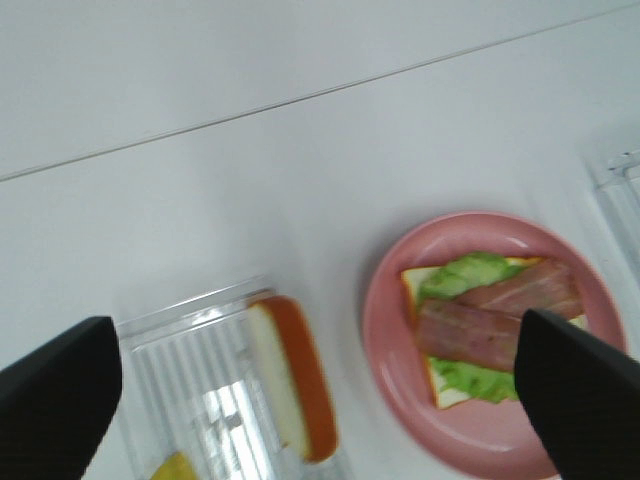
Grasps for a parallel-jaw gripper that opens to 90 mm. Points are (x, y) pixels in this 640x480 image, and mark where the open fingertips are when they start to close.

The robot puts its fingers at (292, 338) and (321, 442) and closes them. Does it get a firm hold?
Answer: No

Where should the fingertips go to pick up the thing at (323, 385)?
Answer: [[266, 384], [336, 359]]

